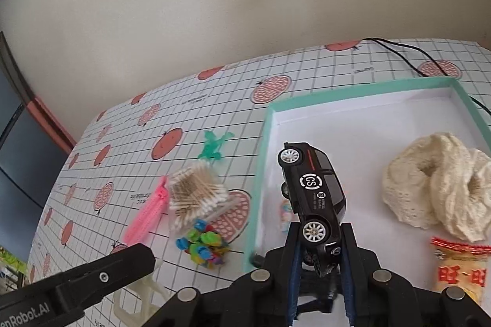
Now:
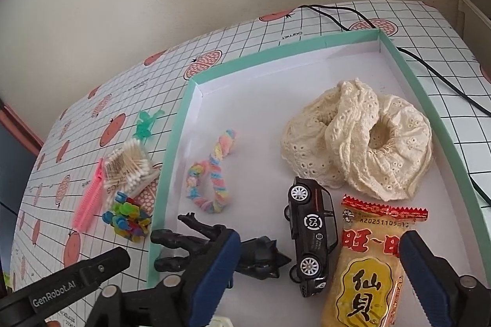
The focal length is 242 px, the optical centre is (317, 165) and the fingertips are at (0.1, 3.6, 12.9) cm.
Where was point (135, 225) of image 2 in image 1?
[215, 254]
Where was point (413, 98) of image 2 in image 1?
[486, 149]
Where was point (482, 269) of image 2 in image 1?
out of view
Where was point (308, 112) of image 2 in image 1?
[404, 159]
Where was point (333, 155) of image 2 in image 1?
[438, 204]
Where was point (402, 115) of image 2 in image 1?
[486, 169]
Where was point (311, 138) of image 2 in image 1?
[415, 186]
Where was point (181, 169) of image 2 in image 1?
[265, 201]
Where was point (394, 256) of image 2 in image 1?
[478, 285]
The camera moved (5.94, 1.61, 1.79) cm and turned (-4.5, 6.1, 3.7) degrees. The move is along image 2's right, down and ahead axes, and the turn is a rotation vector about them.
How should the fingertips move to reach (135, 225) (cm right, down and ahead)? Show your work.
In image 1: (215, 254)
Lens distortion: too large to triangulate
Depth by eye: about 16.9 cm
Right of the camera: about -16.6 cm
Down from the camera: about 5.4 cm
From the fingertips = (right, down, depth) - fingertips = (-16.6, 5.4, 16.9) - (0.1, 3.6, 12.9) = (-16.7, 1.8, 4.0) cm
Between the fingers? no
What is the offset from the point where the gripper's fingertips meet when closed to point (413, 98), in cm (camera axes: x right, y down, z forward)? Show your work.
In image 1: (486, 149)
Lens distortion: too large to triangulate
Depth by eye: about 19.5 cm
Right of the camera: about 8.4 cm
Down from the camera: about -5.9 cm
From the fingertips = (right, down, depth) - fingertips = (8.4, -5.9, 19.5) - (0.1, 3.6, 12.9) = (8.3, -9.5, 6.6) cm
Between the fingers? no
